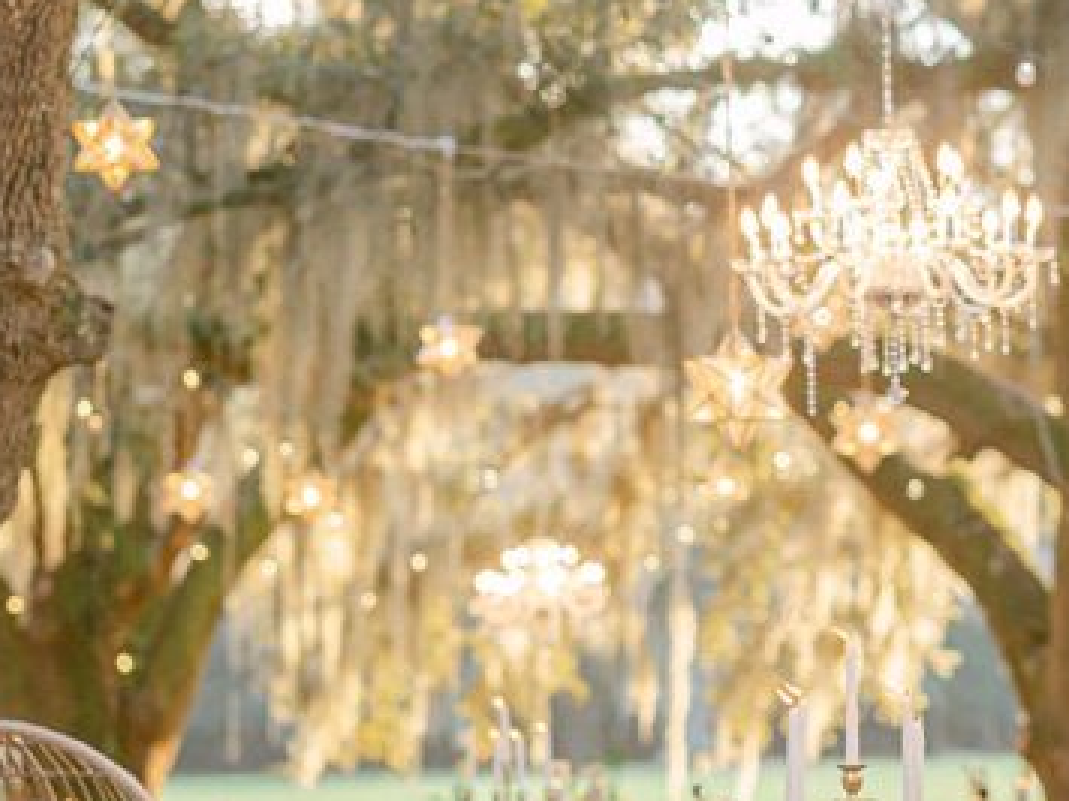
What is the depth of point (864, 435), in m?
14.828
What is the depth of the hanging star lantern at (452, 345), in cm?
1443.0
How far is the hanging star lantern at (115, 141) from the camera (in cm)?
1100.0
